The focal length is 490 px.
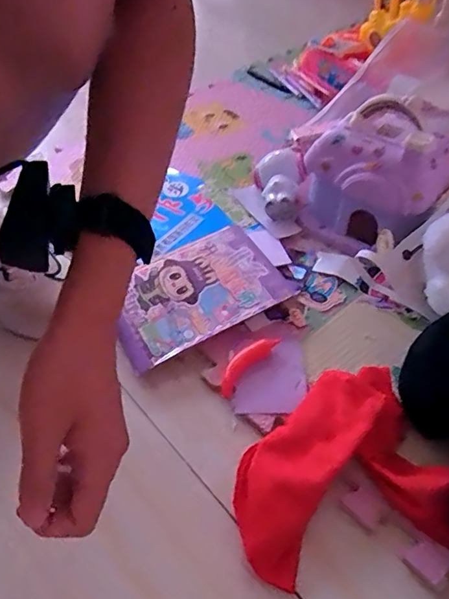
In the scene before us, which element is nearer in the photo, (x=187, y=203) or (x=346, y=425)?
(x=346, y=425)

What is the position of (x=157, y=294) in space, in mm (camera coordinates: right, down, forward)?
(-84, -7, 616)

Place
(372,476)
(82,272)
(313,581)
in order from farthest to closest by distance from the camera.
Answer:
(372,476), (313,581), (82,272)

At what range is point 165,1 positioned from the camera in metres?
0.343

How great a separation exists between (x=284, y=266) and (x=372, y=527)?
33.7 centimetres

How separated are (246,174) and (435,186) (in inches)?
12.72

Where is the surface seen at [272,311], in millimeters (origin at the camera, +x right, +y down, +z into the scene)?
(60, 15, 624)

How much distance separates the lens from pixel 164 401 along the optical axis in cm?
54.3

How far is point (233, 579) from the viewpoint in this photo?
430 millimetres

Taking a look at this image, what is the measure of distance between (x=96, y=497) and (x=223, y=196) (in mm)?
568

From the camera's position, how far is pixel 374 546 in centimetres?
44.3

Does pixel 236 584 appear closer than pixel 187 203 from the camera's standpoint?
Yes

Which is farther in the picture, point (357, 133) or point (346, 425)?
point (357, 133)

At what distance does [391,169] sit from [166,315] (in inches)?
13.25

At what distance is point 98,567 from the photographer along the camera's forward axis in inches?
17.36

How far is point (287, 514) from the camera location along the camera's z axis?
0.439 metres

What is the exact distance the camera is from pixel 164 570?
17.22 inches

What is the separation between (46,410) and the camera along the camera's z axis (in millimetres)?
278

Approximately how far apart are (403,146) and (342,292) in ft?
0.635

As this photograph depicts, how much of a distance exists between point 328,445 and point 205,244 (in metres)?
0.312

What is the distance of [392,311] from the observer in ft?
2.065

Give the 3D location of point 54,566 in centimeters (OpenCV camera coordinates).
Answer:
(-15.5, 24.2, 44.1)

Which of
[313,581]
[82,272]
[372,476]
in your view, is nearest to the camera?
[82,272]
